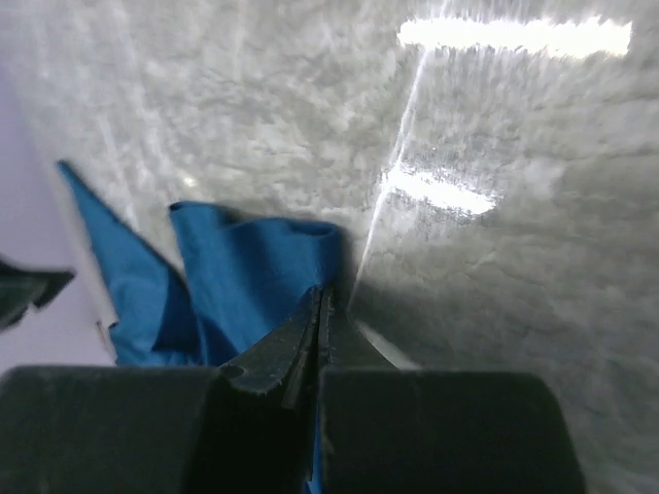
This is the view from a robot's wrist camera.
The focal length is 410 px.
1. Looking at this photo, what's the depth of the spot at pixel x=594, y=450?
That's 10 centimeters.
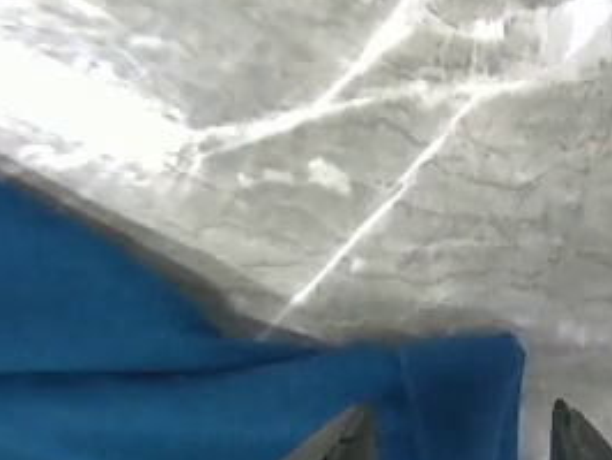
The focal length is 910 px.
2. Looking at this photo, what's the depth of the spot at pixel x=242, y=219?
That's 18 centimeters.
